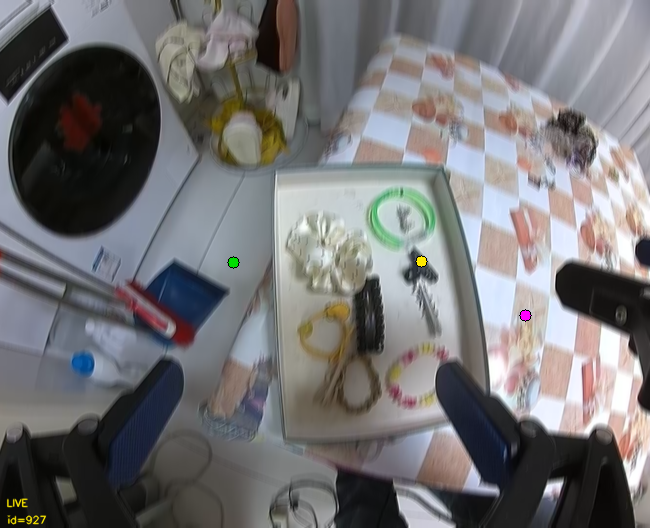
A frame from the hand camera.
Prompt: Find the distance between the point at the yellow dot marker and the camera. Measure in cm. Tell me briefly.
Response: Depth: 32.1 cm.

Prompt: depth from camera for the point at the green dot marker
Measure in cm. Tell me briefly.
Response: Maybe 95.3 cm.

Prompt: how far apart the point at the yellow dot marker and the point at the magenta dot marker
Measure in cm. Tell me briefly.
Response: Estimated: 16.4 cm.

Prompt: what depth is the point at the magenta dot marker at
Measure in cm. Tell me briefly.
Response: That's 32.1 cm.

